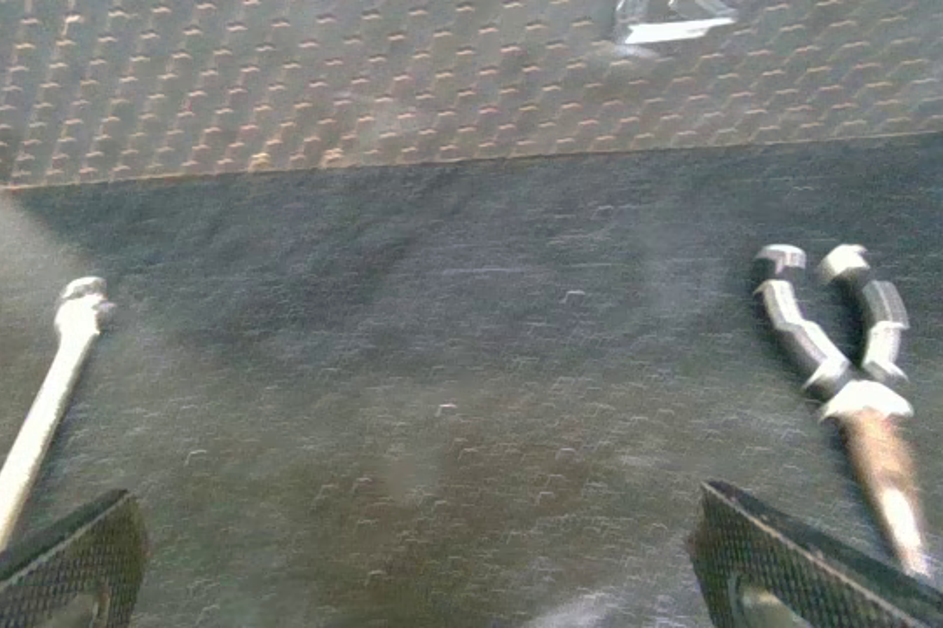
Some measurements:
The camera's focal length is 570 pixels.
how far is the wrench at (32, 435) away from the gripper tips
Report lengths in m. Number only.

0.292

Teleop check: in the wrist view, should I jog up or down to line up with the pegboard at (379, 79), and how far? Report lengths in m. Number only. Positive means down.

-0.049

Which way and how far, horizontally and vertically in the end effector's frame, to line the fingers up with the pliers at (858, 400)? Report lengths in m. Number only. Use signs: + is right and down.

[0.212, 0.085]

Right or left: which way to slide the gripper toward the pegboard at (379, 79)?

left

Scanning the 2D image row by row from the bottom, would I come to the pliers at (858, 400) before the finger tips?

no

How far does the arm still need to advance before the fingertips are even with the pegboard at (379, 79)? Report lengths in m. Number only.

0.299

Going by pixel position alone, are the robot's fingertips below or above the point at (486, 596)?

above

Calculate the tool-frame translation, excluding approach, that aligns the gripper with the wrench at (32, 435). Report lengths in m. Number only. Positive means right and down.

[-0.213, 0.120]

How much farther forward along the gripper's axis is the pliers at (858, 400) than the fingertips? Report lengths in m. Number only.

0.170

